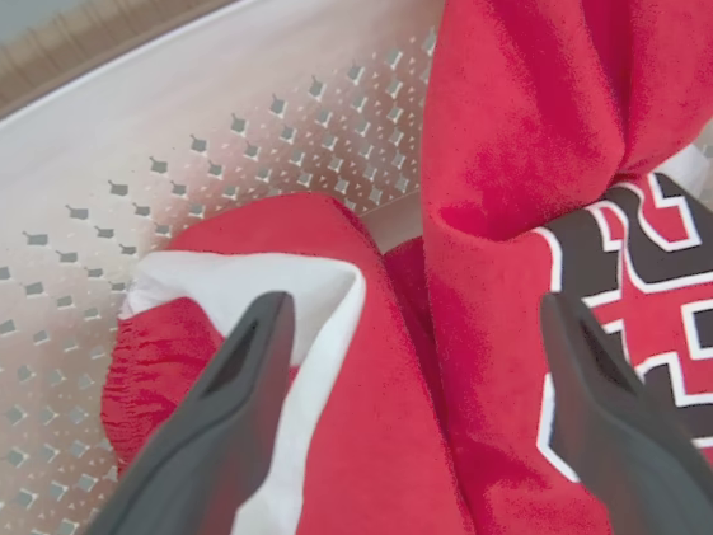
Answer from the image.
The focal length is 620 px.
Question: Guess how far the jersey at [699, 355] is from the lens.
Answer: Roughly 6.1 inches from the viewpoint.

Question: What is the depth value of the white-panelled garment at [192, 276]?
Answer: Looks like 7.6 inches.

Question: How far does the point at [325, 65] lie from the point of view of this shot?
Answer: I'd say 7.8 inches.

